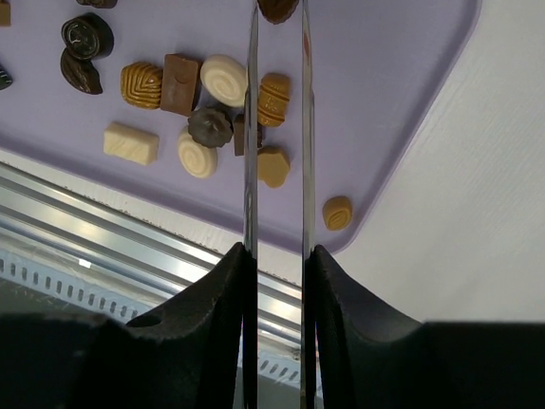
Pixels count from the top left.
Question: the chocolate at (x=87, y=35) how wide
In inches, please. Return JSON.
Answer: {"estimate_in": 1.1}

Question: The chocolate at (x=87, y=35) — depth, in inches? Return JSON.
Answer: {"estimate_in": 9.0}

